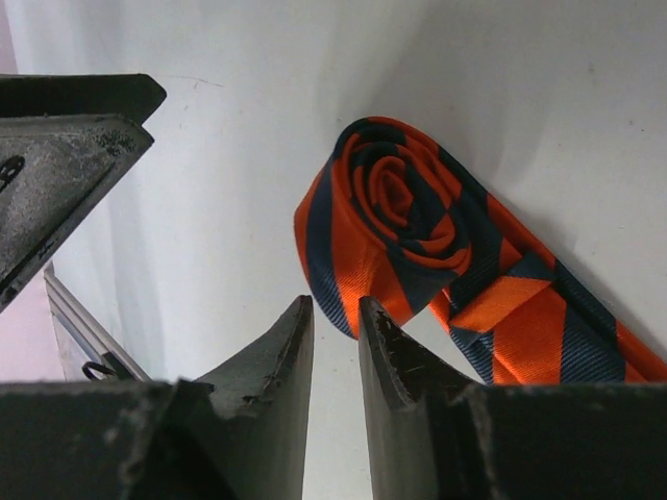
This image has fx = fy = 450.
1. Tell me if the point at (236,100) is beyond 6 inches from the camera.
Yes
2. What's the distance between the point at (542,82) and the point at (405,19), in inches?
2.3
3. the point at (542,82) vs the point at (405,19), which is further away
point at (405,19)
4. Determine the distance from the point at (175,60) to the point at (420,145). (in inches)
7.7
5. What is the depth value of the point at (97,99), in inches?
7.7
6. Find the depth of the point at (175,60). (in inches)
11.3
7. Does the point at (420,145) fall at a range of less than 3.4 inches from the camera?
No
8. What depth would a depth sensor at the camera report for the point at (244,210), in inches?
11.0
